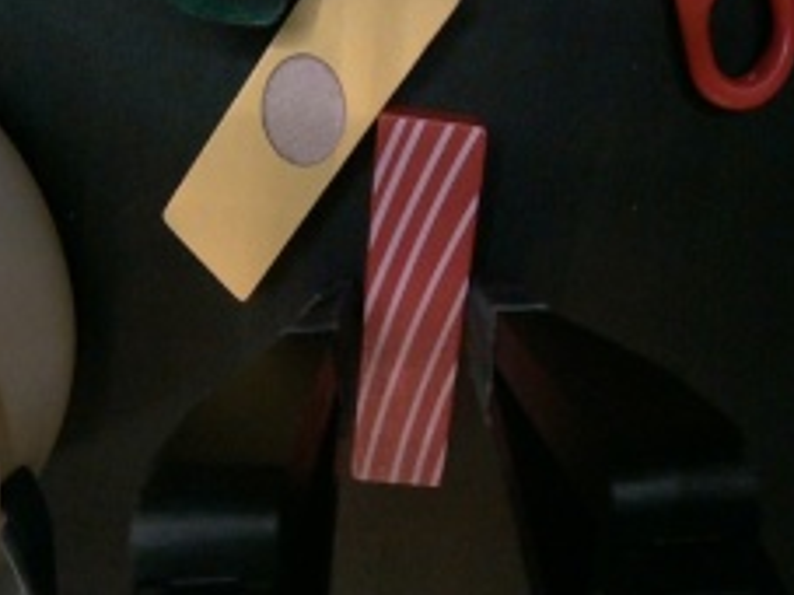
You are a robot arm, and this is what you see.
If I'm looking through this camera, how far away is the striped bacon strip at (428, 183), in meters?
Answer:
0.126 m.
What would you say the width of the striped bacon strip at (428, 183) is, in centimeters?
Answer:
2.4 cm.
